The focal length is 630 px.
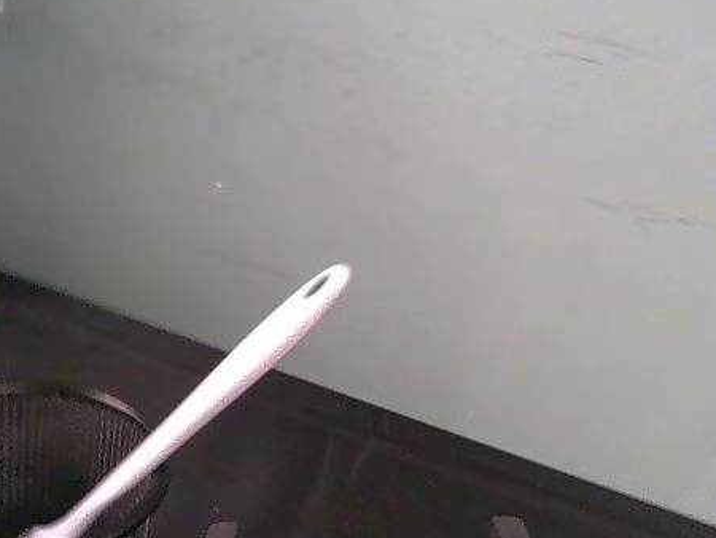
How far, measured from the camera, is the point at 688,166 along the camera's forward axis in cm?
64.1

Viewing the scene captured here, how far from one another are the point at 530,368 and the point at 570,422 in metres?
0.087

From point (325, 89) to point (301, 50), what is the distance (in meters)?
0.049

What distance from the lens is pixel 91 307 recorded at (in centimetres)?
50.2

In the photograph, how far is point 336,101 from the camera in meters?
0.703

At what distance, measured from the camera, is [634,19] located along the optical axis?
61.4 cm

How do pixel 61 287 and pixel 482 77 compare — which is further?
pixel 61 287

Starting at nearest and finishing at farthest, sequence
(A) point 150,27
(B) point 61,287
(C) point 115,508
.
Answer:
(C) point 115,508, (A) point 150,27, (B) point 61,287

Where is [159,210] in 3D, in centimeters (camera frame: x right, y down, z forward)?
(-25.7, -7.5, 80.5)

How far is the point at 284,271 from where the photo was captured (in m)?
0.792

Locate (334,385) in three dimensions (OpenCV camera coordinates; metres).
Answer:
(-0.031, 0.157, 0.830)

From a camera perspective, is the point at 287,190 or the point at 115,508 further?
the point at 287,190

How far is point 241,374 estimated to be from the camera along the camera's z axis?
20.4 cm

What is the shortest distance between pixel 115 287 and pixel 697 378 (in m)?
0.743

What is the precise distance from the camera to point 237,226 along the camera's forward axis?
0.786 m

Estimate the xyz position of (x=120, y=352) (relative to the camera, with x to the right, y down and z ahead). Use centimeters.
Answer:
(-18.4, 6.4, 47.1)

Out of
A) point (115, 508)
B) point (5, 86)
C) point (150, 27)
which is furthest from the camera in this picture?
point (5, 86)

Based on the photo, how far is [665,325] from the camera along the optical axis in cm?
69.7

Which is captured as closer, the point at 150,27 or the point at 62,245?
the point at 150,27

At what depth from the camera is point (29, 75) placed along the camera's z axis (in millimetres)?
781

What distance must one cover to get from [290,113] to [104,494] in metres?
0.576

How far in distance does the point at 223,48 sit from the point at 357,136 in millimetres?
180

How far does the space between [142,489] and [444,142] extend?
55.5cm
